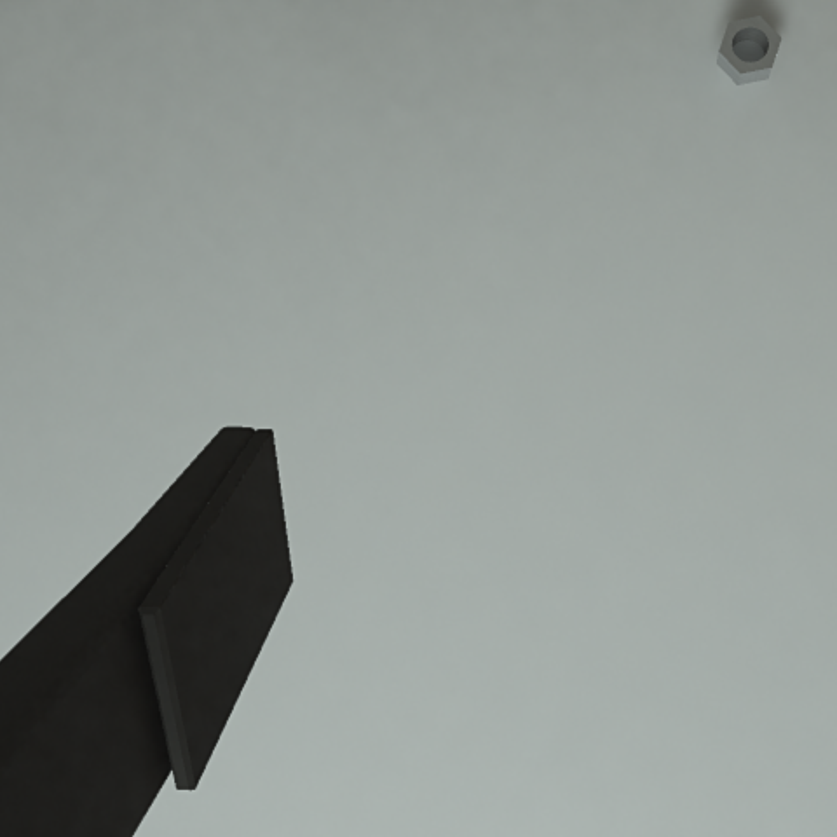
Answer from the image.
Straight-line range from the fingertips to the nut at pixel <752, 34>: 16.7 cm.
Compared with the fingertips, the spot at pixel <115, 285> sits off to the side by 12.0 cm to the left.
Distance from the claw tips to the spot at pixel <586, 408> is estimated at 12.3 cm.
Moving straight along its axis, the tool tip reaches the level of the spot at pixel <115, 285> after 13.0 cm.
